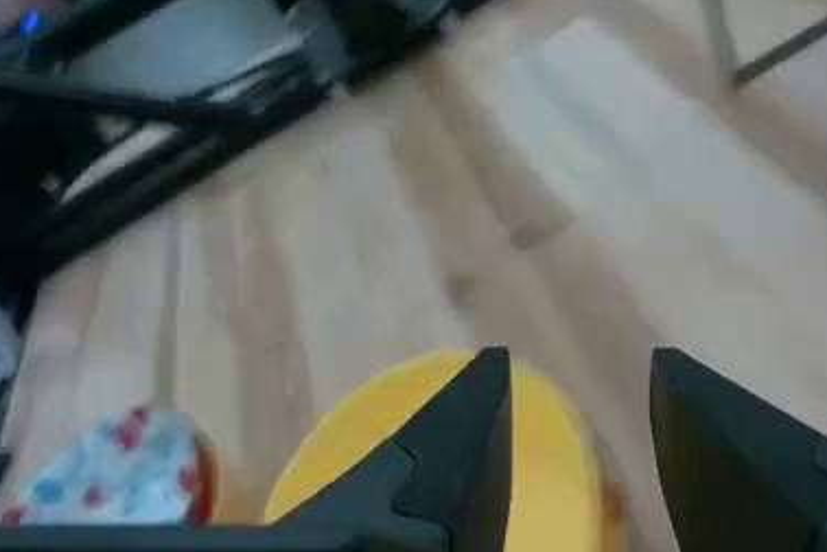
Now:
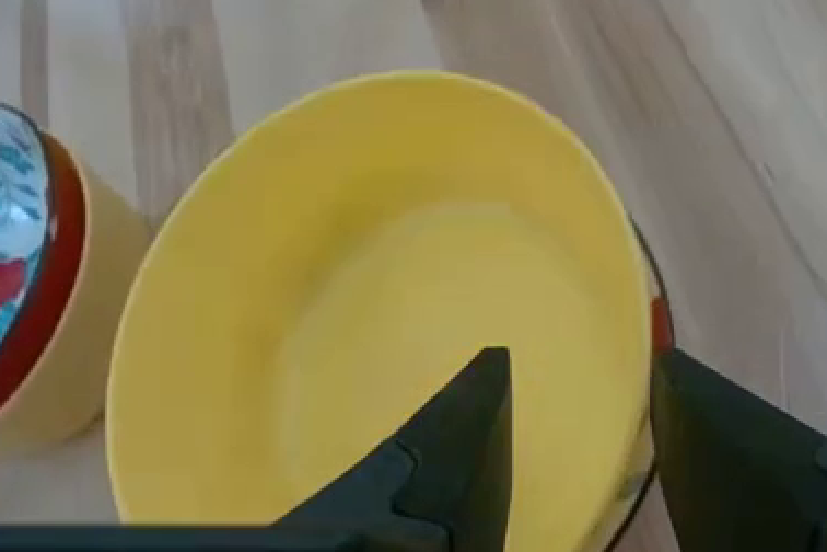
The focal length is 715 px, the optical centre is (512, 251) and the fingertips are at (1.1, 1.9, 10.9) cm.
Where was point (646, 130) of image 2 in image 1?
[615, 375]
